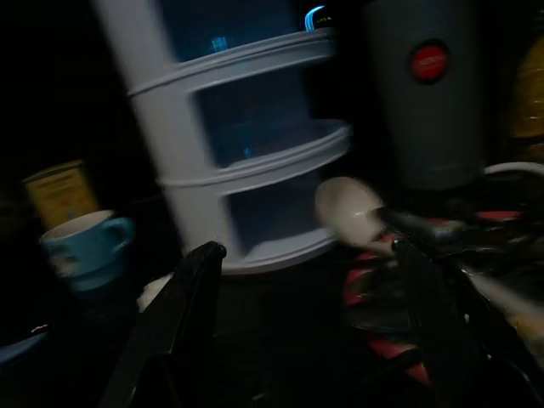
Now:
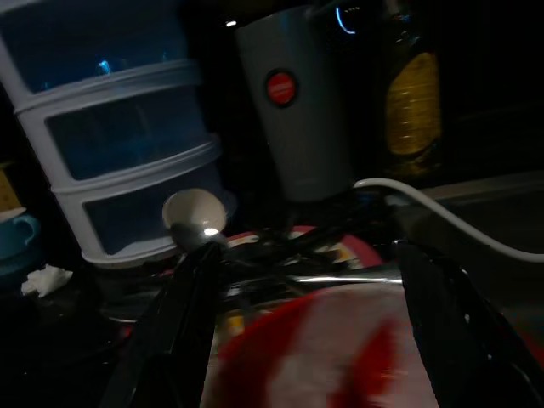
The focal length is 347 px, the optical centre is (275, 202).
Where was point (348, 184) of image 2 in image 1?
[478, 170]
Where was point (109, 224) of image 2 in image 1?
[242, 222]
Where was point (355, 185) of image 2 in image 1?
[488, 171]
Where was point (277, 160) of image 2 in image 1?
[406, 145]
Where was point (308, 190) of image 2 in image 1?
[443, 177]
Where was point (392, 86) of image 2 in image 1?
[523, 63]
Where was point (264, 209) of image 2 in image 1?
[389, 201]
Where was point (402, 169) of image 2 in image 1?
[527, 153]
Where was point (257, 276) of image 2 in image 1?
[521, 266]
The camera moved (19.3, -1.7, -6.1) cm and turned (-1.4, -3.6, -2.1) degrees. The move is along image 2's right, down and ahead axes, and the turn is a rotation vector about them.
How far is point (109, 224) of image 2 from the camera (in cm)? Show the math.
Same point in image 1: (242, 222)
Lens distortion: small
Corrected for the turn = (242, 222) rotated by (1.4, 3.6, 2.1) degrees = (263, 213)
Shift in x = 263 - 109 = 154 px
Pixels from centre = 263 - 275 = -12 px
Depth = (focal length × move right - pixels from centre × move ahead) / shift = (347 × 19.3 - (-12) × (-6.1)) / 154 = (6697.1 - 73.2) / 154 = 6623.9 / 154 = 43.0 cm
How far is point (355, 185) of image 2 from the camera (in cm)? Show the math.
Same point in image 1: (488, 171)
Lens distortion: small
Corrected for the turn = (488, 171) rotated by (1.4, 3.6, 2.1) degrees = (521, 170)
Shift in x = 521 - 355 = 166 px
Pixels from centre = 521 - 275 = 246 px
Depth = (focal length × move right - pixels from centre × move ahead) / shift = (347 × 19.3 - 246 × (-6.1)) / 166 = (6697.1 - (-1500.6)) / 166 = 8197.7 / 166 = 49.4 cm
